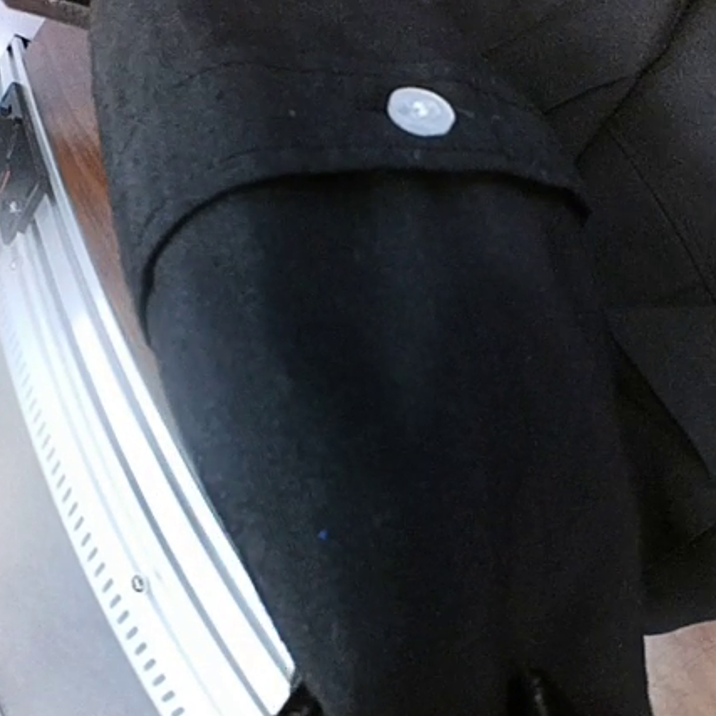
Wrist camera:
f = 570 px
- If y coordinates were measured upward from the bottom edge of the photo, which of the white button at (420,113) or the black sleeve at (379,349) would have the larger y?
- The white button
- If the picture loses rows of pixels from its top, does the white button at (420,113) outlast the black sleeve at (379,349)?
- No
